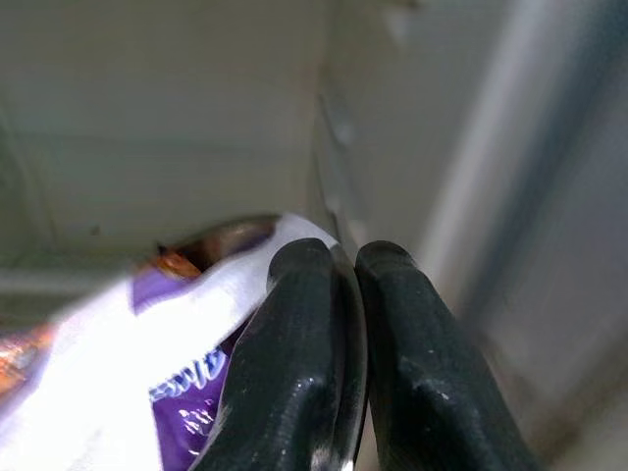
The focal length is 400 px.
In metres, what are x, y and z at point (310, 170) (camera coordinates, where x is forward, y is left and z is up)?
(0.465, 0.001, 0.072)

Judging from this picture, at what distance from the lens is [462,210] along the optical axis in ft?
0.44

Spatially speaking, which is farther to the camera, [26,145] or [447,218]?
[26,145]

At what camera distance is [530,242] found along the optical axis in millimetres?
114

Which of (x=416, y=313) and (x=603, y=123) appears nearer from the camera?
(x=416, y=313)

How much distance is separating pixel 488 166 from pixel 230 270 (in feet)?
0.30

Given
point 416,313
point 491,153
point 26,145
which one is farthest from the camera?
point 26,145

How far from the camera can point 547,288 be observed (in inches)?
4.32

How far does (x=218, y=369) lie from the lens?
0.11 meters

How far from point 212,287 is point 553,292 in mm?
103

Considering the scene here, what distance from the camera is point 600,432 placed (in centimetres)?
10.6

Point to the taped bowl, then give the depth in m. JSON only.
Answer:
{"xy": [148, 343], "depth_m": 0.124}

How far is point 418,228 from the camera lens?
16.1 centimetres

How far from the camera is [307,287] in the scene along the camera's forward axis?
0.07 meters

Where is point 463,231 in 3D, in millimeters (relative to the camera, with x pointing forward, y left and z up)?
(137, -53, 0)

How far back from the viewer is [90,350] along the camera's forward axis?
12.8cm

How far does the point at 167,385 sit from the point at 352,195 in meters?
0.19
